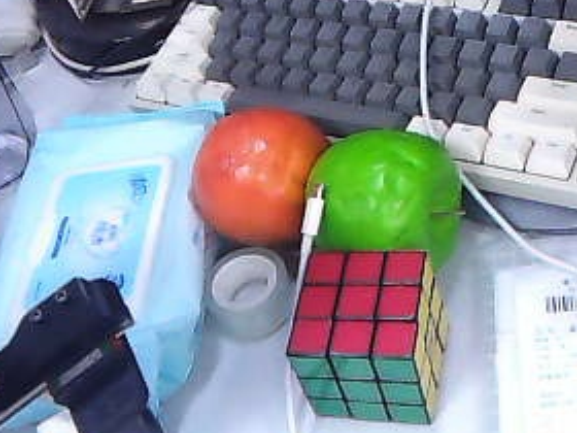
the spot at pixel (281,291) z-depth - 49.7 centimetres
depth reading for the spot at pixel (221,112) - 56.8 centimetres
the spot at pixel (396,262) depth (from camera) - 42.6 centimetres
distance from camera to the spot at pixel (52,231) - 52.7 centimetres
